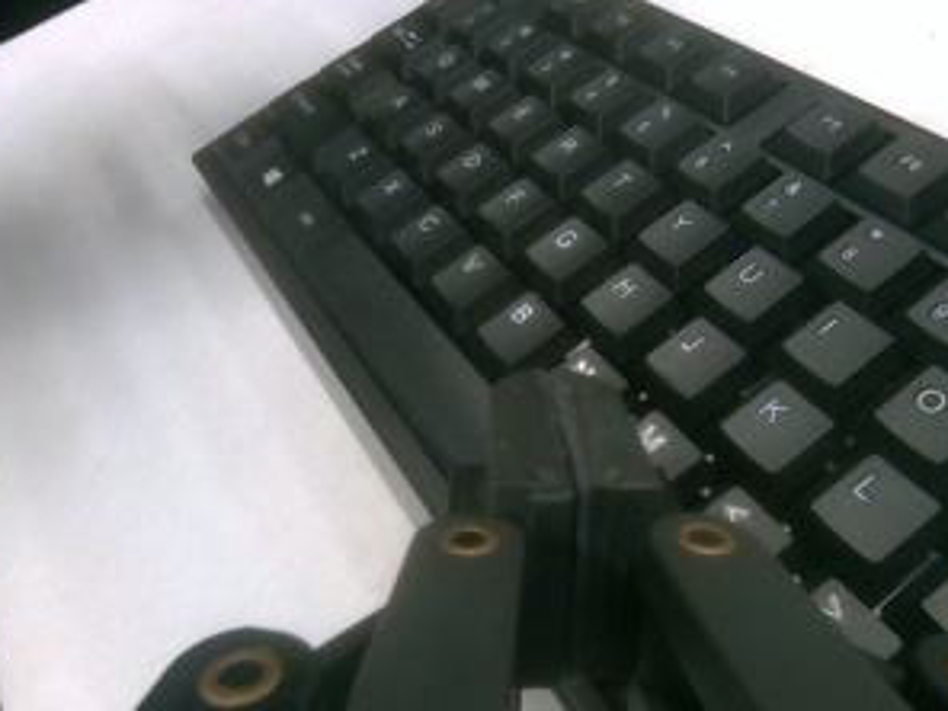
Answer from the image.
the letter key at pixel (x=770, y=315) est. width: 1.7 cm
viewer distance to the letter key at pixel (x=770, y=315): 12.6 cm
